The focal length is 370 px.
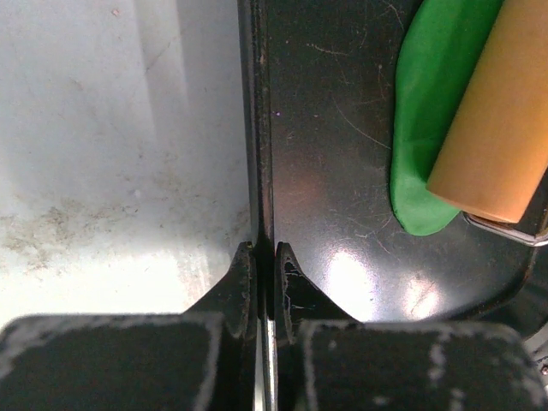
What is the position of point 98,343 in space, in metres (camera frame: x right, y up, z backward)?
(-0.016, -0.012, -0.033)

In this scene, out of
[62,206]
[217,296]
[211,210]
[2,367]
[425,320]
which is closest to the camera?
[2,367]

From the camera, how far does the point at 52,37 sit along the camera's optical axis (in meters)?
0.098

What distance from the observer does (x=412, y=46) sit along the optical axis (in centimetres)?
14.7

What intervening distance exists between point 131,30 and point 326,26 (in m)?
0.065

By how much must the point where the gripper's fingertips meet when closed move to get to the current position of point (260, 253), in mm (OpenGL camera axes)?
(-2, 2, 24)

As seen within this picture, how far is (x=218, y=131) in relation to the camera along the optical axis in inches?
5.04

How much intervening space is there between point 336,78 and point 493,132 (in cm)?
7.1

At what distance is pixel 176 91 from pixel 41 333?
0.097 m

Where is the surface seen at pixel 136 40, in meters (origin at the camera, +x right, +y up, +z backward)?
(-0.040, 0.048, -0.107)

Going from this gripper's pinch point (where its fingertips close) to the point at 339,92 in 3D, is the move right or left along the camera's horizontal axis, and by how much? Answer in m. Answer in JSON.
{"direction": "right", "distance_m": 0.028}

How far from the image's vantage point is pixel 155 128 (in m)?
0.118

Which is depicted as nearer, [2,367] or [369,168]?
[2,367]

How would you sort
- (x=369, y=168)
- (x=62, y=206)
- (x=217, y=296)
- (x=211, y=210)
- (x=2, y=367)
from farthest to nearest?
(x=369, y=168) → (x=211, y=210) → (x=62, y=206) → (x=217, y=296) → (x=2, y=367)

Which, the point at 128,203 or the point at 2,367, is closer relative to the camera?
the point at 2,367

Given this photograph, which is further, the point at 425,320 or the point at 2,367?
the point at 425,320

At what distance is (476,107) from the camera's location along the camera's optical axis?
6.12 inches

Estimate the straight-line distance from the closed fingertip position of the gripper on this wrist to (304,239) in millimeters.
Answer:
23

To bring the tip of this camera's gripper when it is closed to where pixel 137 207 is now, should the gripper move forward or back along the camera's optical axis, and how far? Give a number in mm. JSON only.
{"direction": "back", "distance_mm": 23}

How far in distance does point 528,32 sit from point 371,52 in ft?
0.203

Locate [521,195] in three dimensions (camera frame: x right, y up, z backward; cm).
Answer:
(10.7, 0.4, -15.7)

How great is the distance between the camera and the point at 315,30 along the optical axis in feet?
0.418

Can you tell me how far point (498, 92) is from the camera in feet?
0.488

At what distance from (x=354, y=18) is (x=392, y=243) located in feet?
0.374

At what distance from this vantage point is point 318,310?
0.082m

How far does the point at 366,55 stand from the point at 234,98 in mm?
55

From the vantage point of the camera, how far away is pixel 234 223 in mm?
146
